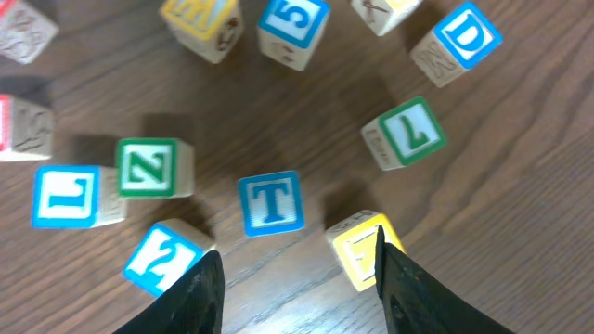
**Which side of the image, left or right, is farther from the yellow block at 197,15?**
Right

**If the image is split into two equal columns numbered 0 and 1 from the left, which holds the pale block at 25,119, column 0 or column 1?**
Column 0

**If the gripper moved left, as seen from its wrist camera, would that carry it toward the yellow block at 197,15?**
Yes

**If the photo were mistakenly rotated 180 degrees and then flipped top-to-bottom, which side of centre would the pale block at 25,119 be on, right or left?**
Right

